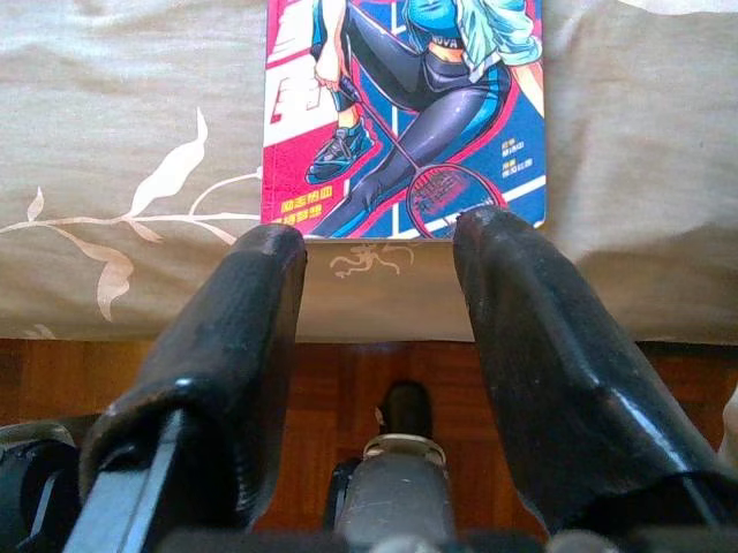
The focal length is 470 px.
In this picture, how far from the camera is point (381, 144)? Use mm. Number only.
242

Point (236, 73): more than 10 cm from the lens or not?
yes

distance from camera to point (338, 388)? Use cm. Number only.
71.3

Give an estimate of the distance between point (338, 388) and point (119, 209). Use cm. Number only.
50.3

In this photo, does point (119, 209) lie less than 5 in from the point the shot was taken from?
no

